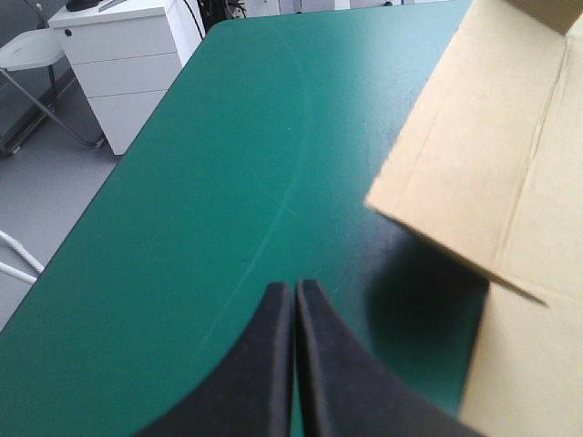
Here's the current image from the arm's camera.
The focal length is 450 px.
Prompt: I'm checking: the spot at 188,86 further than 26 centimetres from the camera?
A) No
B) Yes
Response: B

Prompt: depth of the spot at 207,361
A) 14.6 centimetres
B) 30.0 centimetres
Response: B

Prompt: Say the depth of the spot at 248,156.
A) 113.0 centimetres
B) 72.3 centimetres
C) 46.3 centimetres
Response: C

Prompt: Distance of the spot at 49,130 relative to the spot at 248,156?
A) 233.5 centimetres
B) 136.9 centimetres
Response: A

